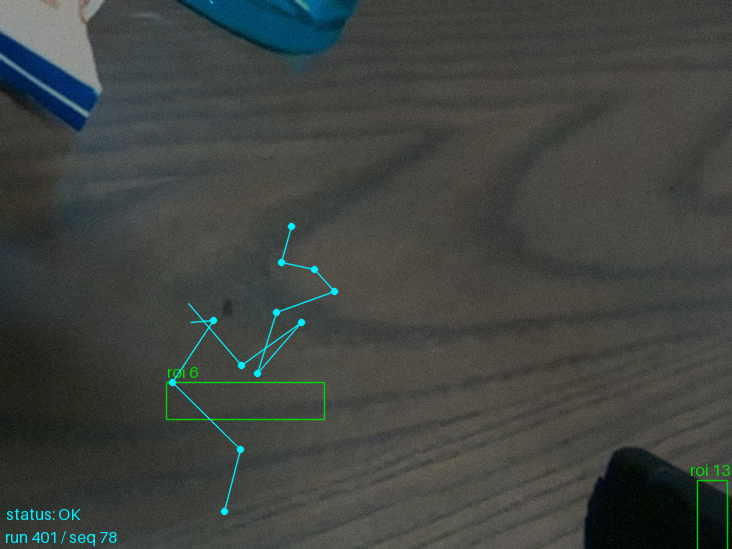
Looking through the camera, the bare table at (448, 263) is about 28.0 centimetres away.
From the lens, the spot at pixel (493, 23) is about 32.8 centimetres away.
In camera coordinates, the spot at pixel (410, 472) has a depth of 24.8 centimetres.
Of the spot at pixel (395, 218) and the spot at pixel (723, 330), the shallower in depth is the spot at pixel (395, 218).
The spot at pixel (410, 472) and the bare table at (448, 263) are 7.1 centimetres apart.
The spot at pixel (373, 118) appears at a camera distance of 28.5 centimetres.
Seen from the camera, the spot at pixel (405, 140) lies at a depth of 28.8 centimetres.
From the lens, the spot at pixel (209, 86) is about 25.7 centimetres away.
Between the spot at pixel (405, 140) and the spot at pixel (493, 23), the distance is 7.6 centimetres.
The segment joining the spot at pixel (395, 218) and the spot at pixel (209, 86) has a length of 7.7 centimetres.
